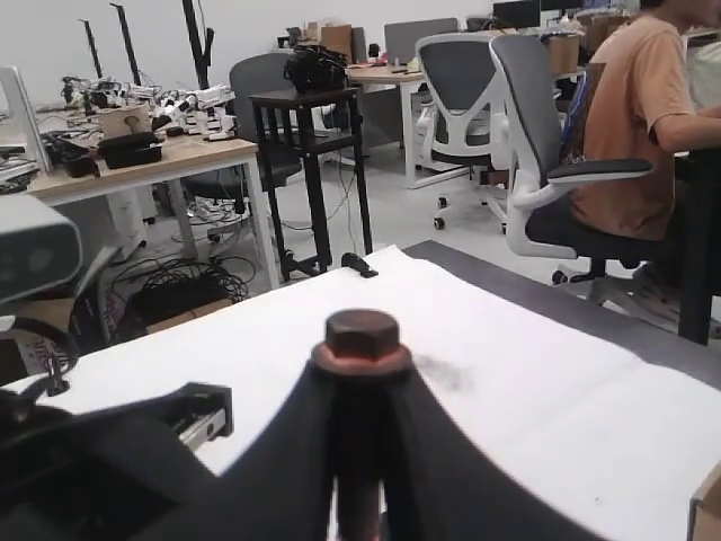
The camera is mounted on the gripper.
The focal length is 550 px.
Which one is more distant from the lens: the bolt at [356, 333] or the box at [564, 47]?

box

